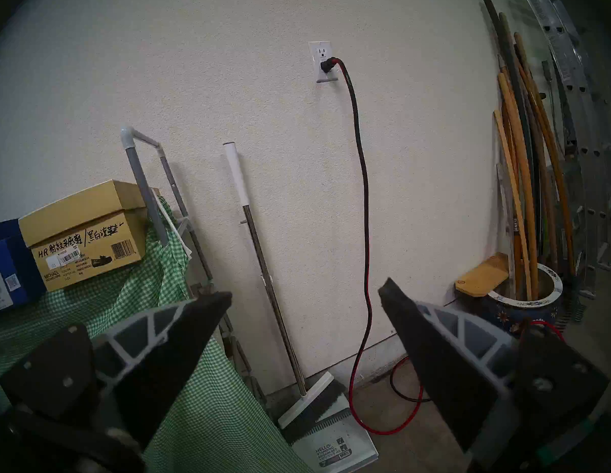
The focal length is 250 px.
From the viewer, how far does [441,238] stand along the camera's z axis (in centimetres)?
93.7

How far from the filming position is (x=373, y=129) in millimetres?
731

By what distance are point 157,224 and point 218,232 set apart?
1.048 feet

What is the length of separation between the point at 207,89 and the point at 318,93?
295mm

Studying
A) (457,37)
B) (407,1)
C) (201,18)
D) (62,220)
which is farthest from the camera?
(457,37)

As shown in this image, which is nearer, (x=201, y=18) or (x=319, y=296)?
(x=201, y=18)

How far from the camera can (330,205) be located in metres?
0.743

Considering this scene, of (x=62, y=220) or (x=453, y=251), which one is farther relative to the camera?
(x=453, y=251)

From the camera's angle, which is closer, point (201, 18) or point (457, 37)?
point (201, 18)

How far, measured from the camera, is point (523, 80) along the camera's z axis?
0.850m

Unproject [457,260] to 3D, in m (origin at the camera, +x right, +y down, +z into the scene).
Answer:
(0.643, 0.103, 1.001)

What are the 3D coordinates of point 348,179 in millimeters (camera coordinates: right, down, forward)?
(131, -175, 743)

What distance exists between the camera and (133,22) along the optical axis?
1.494 feet

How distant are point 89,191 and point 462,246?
1.188m

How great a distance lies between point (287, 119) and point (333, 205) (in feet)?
0.911

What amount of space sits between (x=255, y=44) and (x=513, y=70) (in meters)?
1.080

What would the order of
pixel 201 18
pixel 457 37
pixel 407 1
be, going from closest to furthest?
pixel 201 18, pixel 407 1, pixel 457 37

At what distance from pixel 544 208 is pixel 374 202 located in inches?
35.57

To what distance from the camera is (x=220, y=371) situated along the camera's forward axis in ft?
1.267

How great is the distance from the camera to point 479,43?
80.8cm

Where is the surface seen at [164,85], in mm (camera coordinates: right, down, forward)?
(-338, -361, 525)

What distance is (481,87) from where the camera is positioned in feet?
2.799

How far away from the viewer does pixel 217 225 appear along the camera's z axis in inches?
25.43
